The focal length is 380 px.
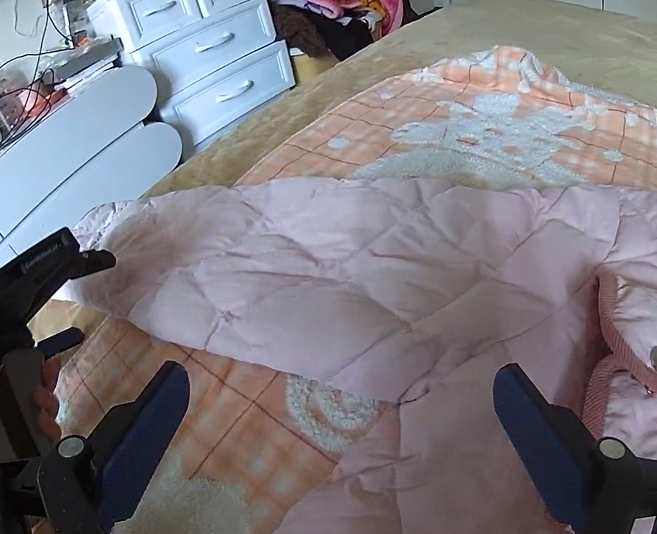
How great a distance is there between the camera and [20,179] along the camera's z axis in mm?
712

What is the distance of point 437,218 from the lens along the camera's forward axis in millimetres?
263

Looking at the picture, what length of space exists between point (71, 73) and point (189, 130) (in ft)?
1.48

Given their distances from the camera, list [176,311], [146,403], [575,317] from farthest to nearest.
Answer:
[176,311], [575,317], [146,403]

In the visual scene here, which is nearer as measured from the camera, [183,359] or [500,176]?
[183,359]

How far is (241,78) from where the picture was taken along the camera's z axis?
1.20 metres

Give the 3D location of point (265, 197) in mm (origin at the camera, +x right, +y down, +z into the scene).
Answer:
(-56, -61, 331)

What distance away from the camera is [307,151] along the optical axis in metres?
0.41

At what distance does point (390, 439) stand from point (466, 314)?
0.270 feet

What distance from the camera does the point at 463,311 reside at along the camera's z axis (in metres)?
0.21

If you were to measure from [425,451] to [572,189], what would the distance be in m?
0.23

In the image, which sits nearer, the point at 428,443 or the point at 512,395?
the point at 512,395

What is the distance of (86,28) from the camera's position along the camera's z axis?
35.23 inches

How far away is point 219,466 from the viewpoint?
20.2cm

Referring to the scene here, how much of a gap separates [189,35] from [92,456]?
1.27 meters

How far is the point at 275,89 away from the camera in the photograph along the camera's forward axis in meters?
1.32

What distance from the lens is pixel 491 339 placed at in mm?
195

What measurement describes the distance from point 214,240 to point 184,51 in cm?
103.2

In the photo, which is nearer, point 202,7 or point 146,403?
point 146,403

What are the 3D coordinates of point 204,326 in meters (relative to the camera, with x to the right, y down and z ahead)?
(-0.082, 0.039, 0.241)

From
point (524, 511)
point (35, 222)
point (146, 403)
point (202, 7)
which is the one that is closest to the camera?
point (146, 403)

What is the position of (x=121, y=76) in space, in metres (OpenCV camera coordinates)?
(-0.573, -0.517, 0.840)

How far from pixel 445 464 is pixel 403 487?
23mm
